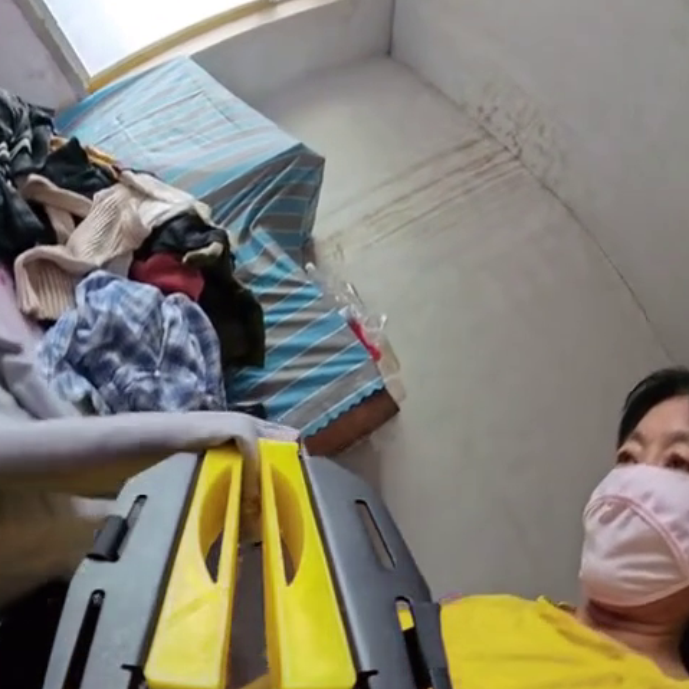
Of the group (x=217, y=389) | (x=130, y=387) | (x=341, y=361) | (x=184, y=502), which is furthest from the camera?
(x=341, y=361)

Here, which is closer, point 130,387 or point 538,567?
point 130,387

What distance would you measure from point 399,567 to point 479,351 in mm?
1692

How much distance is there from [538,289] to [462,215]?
47.1cm

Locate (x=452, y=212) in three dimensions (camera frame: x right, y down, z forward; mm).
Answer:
(514, -620, 1891)

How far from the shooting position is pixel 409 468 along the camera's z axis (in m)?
1.512

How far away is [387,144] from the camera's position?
6.574 feet

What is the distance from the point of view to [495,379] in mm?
1644

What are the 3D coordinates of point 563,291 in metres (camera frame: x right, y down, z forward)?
(1.003, -0.280, 1.791)

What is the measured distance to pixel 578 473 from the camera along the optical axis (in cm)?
154.1

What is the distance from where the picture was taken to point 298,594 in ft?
0.221

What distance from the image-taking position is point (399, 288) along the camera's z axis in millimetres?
1762

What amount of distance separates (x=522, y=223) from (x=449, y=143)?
21.59 inches

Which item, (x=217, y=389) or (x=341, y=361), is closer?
(x=217, y=389)

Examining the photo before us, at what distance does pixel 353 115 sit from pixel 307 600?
235.5 centimetres

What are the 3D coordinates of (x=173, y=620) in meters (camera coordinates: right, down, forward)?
(-0.029, 0.048, 0.055)

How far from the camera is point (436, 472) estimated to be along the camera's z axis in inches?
59.42

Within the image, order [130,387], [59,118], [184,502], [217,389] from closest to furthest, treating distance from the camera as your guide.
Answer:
[184,502] → [130,387] → [217,389] → [59,118]

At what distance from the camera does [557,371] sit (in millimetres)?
1668

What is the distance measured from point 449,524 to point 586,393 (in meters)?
0.834

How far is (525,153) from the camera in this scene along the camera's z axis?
2.001 m

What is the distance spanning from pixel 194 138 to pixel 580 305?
5.654 feet
